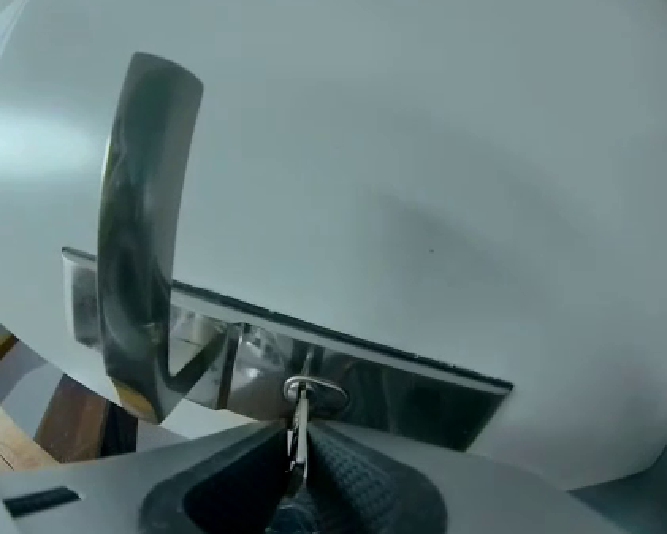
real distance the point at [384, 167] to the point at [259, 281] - 0.083 m
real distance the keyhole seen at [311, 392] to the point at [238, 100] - 0.165 m
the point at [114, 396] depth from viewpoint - 0.125 m
